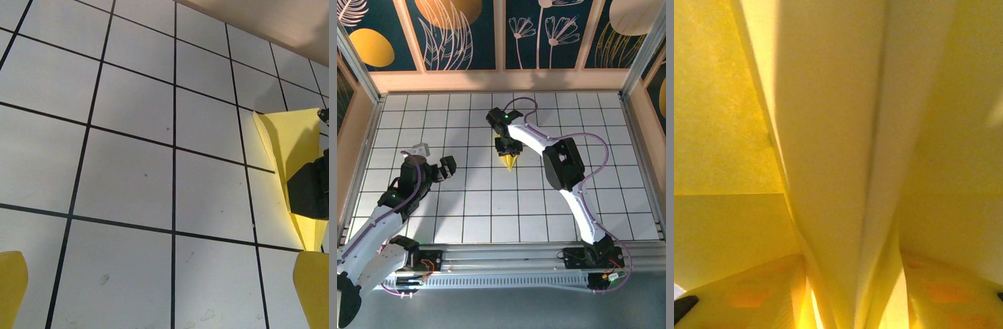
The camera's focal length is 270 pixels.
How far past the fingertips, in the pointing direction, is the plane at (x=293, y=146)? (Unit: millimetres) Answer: about 263 millimetres
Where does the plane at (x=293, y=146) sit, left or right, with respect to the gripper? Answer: right
